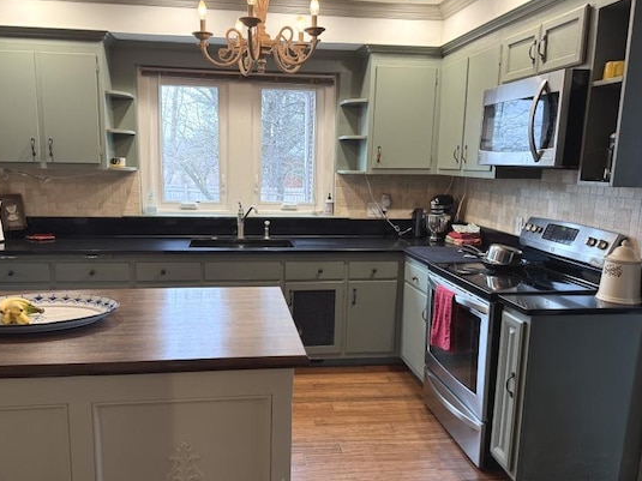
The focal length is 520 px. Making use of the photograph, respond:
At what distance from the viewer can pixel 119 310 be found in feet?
6.51

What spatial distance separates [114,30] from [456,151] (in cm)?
250

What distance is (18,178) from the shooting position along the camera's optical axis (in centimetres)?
379

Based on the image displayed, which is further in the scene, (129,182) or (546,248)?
(129,182)

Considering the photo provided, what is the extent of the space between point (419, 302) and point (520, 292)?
1030mm

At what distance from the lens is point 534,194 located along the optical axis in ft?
10.7

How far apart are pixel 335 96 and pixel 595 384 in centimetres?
282

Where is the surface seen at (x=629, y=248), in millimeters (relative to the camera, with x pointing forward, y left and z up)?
(2323, -1338, -38)

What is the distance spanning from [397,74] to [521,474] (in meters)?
2.75

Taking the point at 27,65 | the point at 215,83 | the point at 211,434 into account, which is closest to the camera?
the point at 211,434

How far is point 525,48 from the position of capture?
9.28 feet

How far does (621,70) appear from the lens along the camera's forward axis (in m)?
2.26

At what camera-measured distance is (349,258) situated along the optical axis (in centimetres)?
370

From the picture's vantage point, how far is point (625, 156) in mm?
2215

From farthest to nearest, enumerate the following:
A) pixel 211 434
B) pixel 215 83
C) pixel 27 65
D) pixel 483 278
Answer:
pixel 215 83 → pixel 27 65 → pixel 483 278 → pixel 211 434

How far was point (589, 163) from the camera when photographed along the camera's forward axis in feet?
7.99

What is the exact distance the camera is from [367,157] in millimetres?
3949

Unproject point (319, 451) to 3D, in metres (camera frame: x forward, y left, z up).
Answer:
(2.72, 0.01, -1.12)

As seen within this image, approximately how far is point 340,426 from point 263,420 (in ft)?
4.87

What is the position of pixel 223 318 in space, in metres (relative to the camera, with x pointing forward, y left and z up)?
(1.91, 0.36, -0.29)

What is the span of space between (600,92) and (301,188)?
2386 mm

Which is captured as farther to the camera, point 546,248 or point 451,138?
point 451,138

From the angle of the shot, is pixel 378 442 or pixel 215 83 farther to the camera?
pixel 215 83
